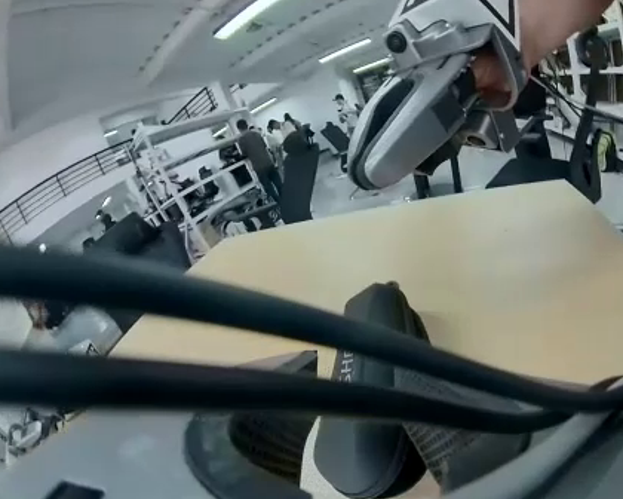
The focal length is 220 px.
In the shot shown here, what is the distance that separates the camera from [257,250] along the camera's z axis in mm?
590

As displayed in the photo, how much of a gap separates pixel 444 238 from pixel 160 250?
44.50 inches

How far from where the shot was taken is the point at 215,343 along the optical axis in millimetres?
355

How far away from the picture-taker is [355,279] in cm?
33.5

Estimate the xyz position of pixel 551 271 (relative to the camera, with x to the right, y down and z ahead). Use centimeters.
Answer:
(28.4, 3.0, 17.6)

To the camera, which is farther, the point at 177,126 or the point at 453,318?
the point at 177,126

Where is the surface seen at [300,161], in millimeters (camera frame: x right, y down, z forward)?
(-86, -585, 1447)

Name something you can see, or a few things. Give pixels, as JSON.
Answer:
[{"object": "glasses case", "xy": [362, 452]}]

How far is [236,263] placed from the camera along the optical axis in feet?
1.904

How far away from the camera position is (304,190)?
4.869 ft

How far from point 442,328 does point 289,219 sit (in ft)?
5.046

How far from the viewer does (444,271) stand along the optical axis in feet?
0.877

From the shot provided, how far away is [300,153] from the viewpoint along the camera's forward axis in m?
1.429

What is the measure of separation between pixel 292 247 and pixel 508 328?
431mm

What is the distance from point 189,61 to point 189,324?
3931 millimetres

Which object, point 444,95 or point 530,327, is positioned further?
point 530,327

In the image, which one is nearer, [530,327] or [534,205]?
[530,327]

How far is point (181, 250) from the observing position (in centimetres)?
99.5
